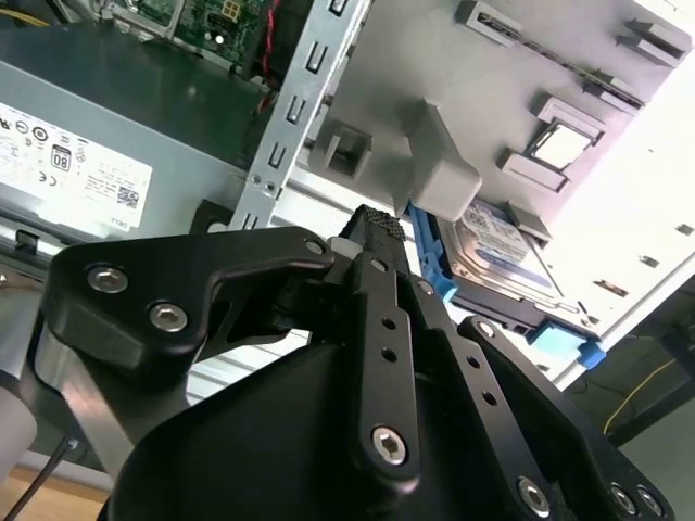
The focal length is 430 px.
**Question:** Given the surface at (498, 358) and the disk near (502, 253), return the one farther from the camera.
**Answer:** the disk near (502, 253)

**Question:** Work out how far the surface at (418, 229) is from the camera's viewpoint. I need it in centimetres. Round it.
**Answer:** roughly 30 cm

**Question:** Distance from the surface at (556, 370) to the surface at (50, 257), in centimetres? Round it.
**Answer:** roughly 49 cm

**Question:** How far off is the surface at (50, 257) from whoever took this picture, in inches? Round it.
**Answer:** roughly 9 in

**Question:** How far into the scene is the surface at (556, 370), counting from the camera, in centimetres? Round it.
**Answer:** roughly 49 cm

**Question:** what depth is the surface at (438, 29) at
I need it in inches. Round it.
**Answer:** roughly 12 in

